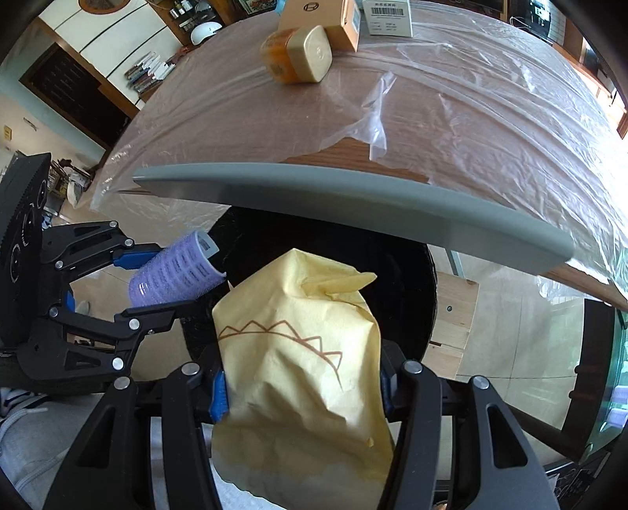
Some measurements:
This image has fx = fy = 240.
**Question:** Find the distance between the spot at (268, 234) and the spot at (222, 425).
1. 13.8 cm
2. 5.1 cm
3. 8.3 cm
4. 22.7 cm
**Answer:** 4. 22.7 cm

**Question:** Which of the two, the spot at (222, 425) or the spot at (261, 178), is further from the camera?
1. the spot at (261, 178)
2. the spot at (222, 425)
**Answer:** 1. the spot at (261, 178)

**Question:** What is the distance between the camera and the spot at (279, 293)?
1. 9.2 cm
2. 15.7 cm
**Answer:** 1. 9.2 cm

